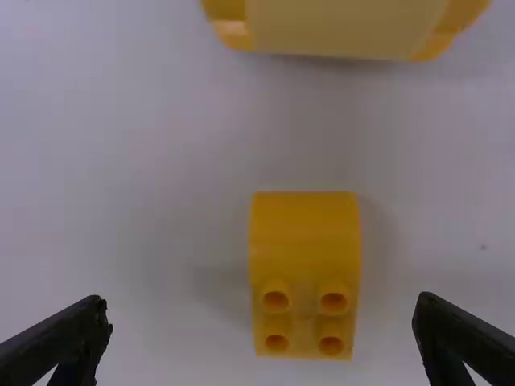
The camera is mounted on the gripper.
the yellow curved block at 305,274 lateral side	right
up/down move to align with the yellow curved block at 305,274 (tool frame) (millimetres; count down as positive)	-17
